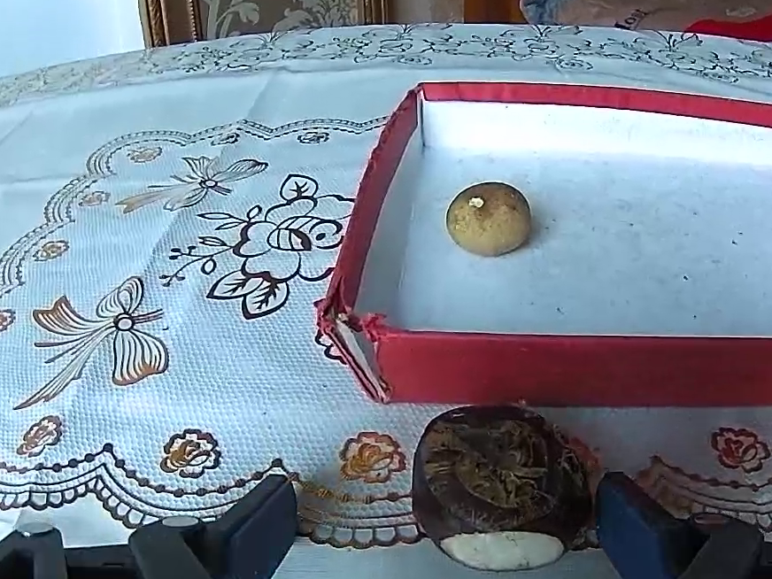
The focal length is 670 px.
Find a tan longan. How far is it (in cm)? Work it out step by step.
Location: (487, 218)
Opposite edges: (445, 220), (531, 220)
Apparent size = 531 − 445 = 86 px
Real size ≈ 3.1 cm
Depth = focal length × real size ÷ apparent size = 670 × 3.1 ÷ 86 = 24.2 cm
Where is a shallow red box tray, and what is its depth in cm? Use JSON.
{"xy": [675, 373], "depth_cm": 17.6}
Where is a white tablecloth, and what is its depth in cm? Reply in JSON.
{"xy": [11, 289], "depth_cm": 24.3}
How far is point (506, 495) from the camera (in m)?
0.14
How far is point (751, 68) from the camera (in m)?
0.50
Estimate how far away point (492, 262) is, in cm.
25.1
